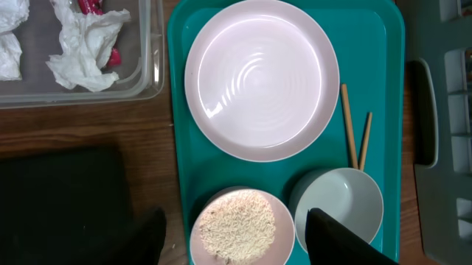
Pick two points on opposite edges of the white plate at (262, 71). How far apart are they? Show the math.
Actual size ≈ 18.5 cm
Edges: (185, 80), (338, 80)
Apparent size = 338 − 185 = 153 px
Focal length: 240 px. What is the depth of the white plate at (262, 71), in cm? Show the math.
Distance from the camera = focal length × actual size / apparent size = 240 × 18.5 / 153 = 29.0 cm
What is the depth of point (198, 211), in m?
0.301
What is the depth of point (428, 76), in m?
0.310
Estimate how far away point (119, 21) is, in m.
0.230
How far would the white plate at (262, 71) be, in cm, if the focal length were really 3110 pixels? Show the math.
Distance from the camera = focal length × actual size / apparent size = 3110 × 18.5 / 153 = 376.0 cm
